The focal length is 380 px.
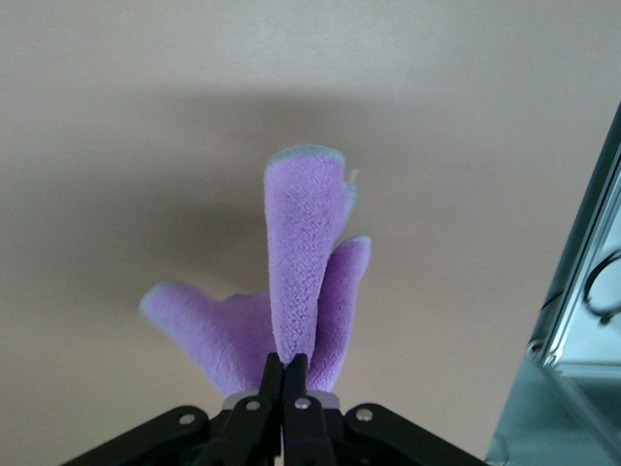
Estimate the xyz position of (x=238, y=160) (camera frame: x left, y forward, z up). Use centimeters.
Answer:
(6.8, 34.3, 6.7)

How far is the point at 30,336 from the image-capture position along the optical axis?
0.411m

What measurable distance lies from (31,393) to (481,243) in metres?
0.543

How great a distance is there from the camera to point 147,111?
0.323 m

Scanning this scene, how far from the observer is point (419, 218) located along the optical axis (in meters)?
0.370

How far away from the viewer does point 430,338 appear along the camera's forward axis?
1.404 ft

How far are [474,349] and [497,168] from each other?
0.214m

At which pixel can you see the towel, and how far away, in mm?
[291,291], 156 mm

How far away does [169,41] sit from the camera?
0.992ft

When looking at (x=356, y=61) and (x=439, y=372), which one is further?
(x=439, y=372)

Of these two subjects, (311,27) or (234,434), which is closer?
(234,434)

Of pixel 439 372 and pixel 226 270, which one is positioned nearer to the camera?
pixel 226 270

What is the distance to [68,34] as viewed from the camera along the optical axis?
0.298 m

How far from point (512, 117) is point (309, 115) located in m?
0.183

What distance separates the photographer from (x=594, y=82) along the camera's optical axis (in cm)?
32.4

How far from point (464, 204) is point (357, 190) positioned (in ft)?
0.348

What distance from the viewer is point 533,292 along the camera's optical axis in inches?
16.01

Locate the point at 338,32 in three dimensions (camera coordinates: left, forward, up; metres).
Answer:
(-0.021, 0.304, 0.165)
